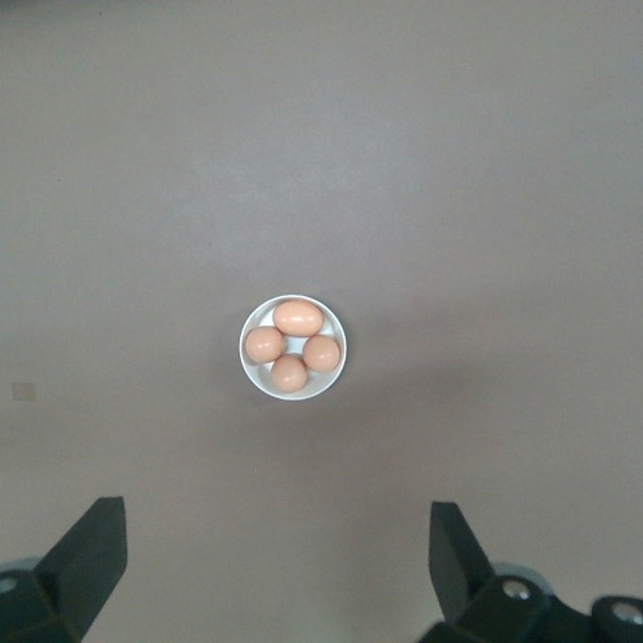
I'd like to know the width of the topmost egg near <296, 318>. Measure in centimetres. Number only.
3.9
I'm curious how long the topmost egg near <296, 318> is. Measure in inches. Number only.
2.2
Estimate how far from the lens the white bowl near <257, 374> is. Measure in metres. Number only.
0.586
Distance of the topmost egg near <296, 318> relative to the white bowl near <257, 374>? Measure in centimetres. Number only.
7.9
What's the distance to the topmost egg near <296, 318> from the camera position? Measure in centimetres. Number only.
57.0
